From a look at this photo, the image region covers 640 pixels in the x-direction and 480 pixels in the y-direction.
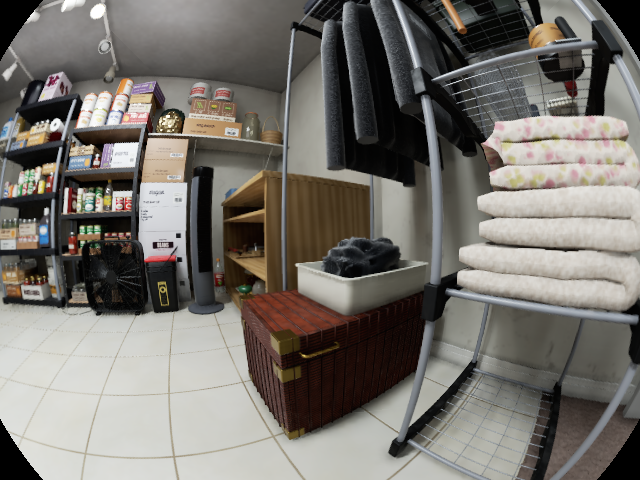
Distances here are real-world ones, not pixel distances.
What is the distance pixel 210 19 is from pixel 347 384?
2.443 m

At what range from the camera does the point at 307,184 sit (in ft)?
3.210

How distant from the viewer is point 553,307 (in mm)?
180

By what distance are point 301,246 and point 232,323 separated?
0.769 metres

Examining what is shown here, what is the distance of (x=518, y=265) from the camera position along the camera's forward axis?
240 millimetres

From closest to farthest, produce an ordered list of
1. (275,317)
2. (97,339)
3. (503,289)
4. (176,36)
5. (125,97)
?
(503,289), (275,317), (97,339), (176,36), (125,97)

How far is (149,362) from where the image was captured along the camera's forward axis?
0.698m

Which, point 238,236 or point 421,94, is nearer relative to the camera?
point 421,94

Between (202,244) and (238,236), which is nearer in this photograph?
(202,244)

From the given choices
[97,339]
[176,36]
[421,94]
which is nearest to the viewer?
[421,94]

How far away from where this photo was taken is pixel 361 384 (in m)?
0.591

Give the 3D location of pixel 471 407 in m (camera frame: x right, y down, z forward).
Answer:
(0.526, 0.582, 0.479)

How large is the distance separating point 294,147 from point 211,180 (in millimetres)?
924

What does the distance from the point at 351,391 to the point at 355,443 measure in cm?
17.4

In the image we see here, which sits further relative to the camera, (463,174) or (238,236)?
(238,236)

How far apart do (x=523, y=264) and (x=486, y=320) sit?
0.572m

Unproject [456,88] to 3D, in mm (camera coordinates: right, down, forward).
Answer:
(533, -592, 603)

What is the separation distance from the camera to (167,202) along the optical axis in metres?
1.483

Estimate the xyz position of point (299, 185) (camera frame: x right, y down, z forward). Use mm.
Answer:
(-91, -241, 956)

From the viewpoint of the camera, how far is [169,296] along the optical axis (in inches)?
51.96

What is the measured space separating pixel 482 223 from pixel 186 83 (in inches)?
110.58

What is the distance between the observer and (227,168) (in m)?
2.080

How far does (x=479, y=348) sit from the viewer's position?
633 mm
